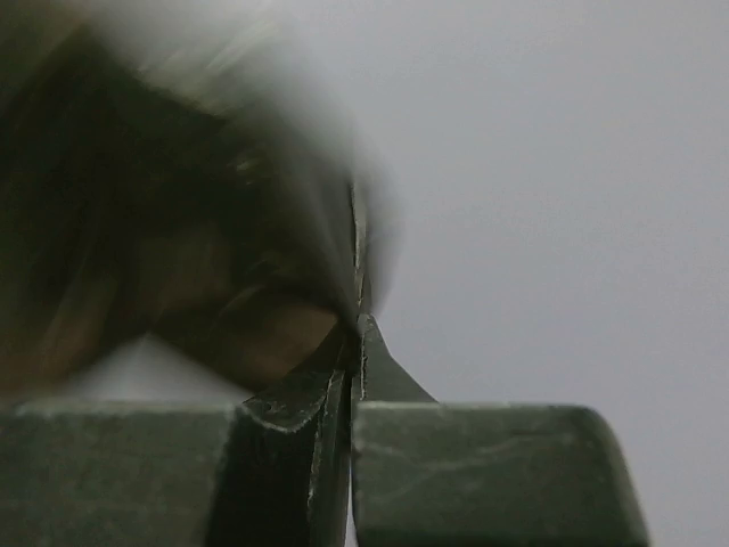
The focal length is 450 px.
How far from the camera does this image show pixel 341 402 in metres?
0.083

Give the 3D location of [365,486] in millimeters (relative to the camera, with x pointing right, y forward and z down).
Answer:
(-1, 31, 15)

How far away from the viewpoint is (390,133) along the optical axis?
246 millimetres

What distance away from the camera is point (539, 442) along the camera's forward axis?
3.2 cm

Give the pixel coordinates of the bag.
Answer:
[171,217]

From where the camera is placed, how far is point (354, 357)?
0.349 ft

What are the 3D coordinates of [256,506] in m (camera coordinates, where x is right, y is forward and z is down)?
(-0.011, 0.041, 0.022)

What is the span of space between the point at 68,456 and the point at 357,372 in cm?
6.8

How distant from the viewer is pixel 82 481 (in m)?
0.031

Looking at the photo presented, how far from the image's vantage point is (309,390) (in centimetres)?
8.5

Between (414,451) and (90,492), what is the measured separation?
0.88 inches

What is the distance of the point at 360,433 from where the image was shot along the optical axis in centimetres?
3.3

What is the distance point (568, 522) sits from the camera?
0.094 feet
